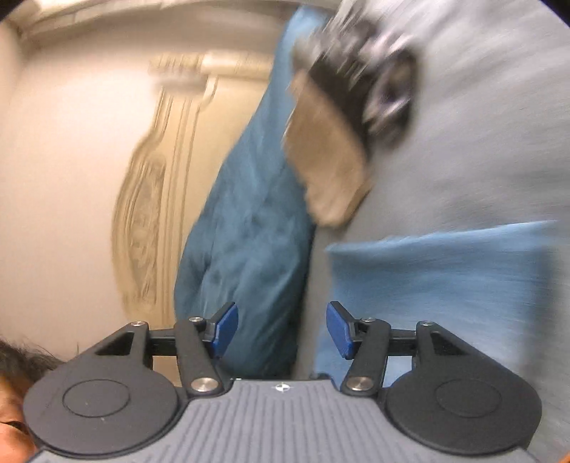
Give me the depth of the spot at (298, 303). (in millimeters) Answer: Roughly 679 millimeters
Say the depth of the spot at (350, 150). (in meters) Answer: Roughly 0.391 meters
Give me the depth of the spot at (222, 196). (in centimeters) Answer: Roughly 91.3 centimeters
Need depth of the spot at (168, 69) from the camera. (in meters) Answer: Roughly 1.066 meters
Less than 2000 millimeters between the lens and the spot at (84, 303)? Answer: Yep
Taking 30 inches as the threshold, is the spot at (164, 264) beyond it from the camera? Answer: Yep
